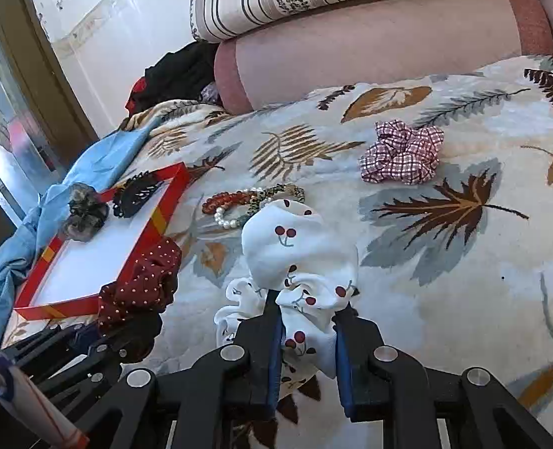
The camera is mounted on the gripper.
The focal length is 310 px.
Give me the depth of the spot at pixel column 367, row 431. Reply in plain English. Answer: The picture puts the spot at pixel column 367, row 431 at a depth of 13.2 cm.
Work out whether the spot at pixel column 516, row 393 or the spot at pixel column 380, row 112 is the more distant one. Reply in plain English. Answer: In this photo, of the spot at pixel column 516, row 393 and the spot at pixel column 380, row 112, the more distant one is the spot at pixel column 380, row 112.
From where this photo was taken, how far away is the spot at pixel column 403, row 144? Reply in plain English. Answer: The spot at pixel column 403, row 144 is at a depth of 28.2 cm.
